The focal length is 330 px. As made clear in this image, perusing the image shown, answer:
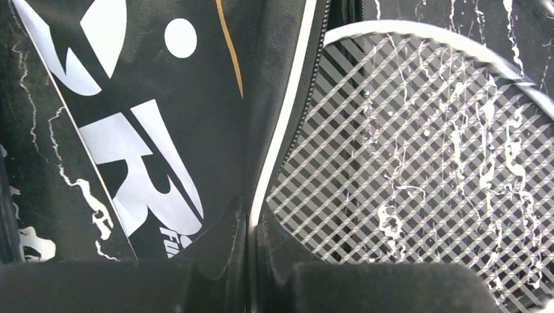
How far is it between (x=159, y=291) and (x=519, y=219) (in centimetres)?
47.6

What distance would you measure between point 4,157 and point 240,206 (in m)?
0.203

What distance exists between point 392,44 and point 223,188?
0.658 ft

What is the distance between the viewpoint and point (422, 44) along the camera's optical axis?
1.031 ft

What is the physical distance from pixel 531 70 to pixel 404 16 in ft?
0.559

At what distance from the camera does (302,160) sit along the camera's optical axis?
29.5 centimetres

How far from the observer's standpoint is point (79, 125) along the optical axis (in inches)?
9.03

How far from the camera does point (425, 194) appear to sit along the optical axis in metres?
0.345

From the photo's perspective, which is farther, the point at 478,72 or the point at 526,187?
the point at 526,187

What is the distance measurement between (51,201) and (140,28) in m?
0.145

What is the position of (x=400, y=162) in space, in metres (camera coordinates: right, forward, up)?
(0.121, 0.327, -0.006)

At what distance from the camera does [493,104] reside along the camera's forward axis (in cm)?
35.4

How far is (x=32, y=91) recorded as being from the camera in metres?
0.216

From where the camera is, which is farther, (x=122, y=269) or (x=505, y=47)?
(x=505, y=47)

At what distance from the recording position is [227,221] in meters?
0.108

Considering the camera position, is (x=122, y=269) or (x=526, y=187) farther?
(x=526, y=187)

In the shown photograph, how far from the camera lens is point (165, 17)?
0.240 metres

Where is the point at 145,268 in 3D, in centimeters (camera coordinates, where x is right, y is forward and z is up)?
(-1.4, 3.2, -1.2)

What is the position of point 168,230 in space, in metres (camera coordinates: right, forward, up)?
(-0.091, 0.263, -0.062)

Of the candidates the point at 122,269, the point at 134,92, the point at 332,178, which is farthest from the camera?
the point at 332,178

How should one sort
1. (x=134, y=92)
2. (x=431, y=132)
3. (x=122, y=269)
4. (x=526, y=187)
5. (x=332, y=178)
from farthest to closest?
(x=526, y=187)
(x=431, y=132)
(x=332, y=178)
(x=134, y=92)
(x=122, y=269)

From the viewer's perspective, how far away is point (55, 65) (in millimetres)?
218

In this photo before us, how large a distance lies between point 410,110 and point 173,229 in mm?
246
